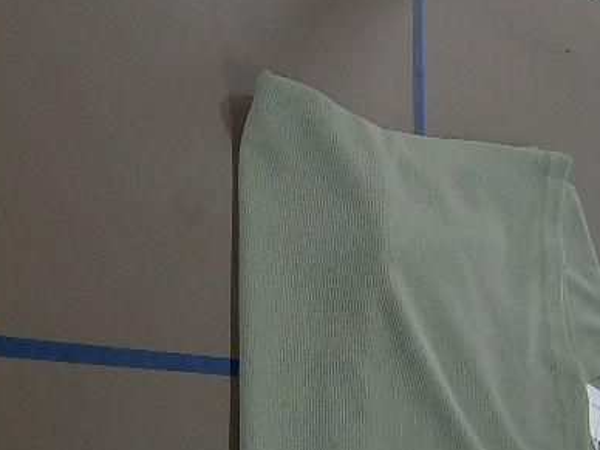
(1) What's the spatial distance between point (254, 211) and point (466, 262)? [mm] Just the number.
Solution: 180
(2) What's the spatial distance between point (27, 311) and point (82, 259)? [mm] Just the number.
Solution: 39
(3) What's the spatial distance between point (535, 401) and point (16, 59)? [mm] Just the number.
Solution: 426
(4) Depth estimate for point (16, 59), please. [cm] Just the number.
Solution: 39.6
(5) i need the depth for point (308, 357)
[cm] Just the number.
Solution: 44.4
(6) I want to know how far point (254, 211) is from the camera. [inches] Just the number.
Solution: 17.8
